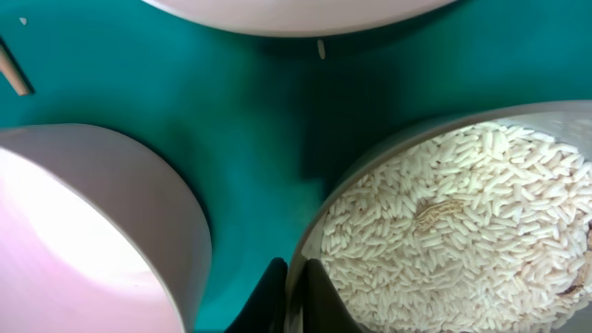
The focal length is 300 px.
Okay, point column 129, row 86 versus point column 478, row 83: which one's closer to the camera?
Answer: point column 478, row 83
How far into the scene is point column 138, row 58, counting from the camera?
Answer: 110 mm
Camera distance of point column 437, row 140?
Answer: 108 mm
